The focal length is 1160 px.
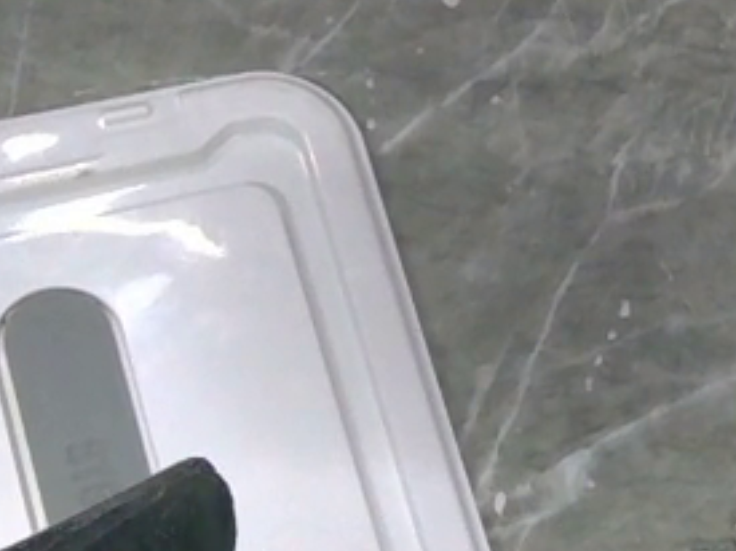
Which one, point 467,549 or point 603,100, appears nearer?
point 467,549

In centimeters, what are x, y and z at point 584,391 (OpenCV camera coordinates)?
(7.6, 4.0, 39.5)

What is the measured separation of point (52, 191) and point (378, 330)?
0.111m

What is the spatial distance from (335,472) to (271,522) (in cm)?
2.5

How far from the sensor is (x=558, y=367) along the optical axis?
0.398 meters

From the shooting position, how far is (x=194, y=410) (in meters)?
0.374

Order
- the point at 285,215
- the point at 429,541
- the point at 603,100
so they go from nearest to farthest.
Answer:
the point at 429,541 → the point at 285,215 → the point at 603,100

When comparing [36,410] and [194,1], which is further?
[194,1]

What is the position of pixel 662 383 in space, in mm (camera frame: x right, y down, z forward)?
(104, 38, 398)

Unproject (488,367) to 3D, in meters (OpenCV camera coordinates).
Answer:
(0.042, 0.032, 0.397)

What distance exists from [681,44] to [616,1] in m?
0.030

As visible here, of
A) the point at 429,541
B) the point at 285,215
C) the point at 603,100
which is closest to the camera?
the point at 429,541

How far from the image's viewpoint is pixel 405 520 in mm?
369

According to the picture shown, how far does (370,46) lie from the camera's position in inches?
16.92

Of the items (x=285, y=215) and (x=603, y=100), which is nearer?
(x=285, y=215)

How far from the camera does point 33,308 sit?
15.01 inches

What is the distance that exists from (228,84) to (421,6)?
7.9cm

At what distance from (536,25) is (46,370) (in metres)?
0.210

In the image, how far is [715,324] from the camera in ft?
1.329

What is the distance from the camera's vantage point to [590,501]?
0.384 metres

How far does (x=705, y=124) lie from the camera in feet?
1.407

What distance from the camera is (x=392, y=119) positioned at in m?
0.422

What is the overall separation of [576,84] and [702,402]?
0.419 ft
